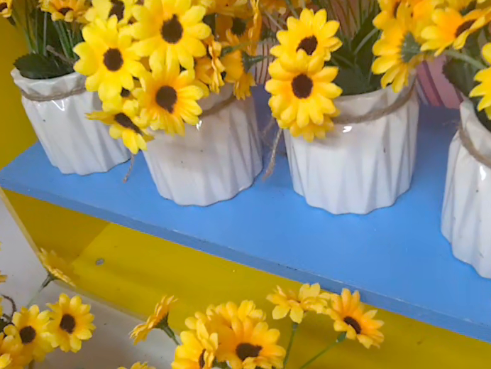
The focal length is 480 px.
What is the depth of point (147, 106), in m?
0.26
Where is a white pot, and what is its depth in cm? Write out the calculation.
Location: (350, 170)
Edges: (289, 163), (416, 144)
Size in the image = √((416 - 289)² + (163 - 144)²) = 128 px
Actual size ≈ 8.5 cm
Depth = focal length · actual size / size in the image = 480 · 8.5 / 128 = 31.9 cm
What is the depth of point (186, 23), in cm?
25.3
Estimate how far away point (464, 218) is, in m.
0.27
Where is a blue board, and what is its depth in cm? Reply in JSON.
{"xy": [382, 253], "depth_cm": 30.9}
